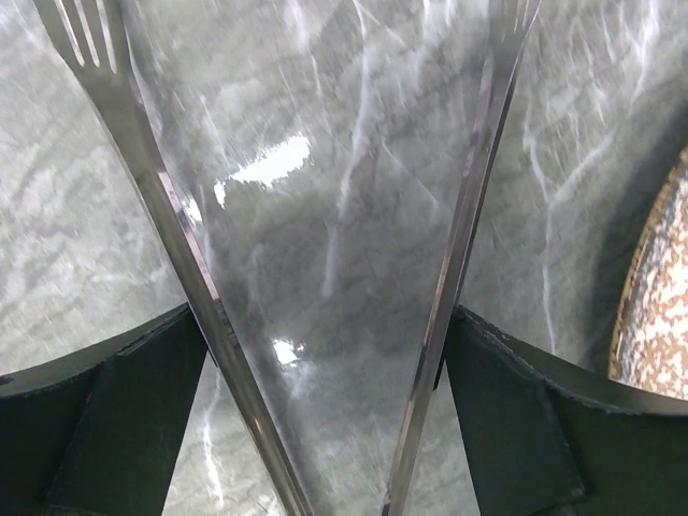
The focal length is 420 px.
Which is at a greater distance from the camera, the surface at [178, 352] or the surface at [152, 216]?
The surface at [152, 216]

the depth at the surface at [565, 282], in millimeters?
149 mm

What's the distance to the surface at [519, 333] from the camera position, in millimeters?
155 mm

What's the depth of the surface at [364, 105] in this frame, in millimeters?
135 mm

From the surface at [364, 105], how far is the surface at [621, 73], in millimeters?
82 mm

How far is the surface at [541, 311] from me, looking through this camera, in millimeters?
152 mm

